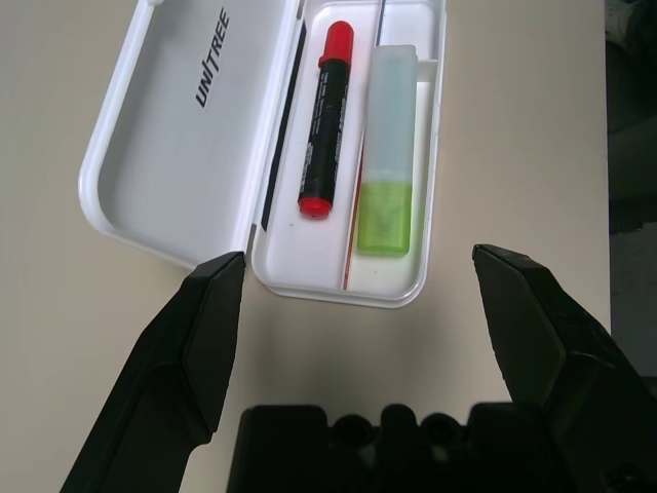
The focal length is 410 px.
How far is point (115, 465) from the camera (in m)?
0.063
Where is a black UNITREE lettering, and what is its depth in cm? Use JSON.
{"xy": [210, 64], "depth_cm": 18.7}
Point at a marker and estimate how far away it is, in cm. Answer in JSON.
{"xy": [322, 151], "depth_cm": 21.5}
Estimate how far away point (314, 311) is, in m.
0.201
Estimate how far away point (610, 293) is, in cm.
18.3
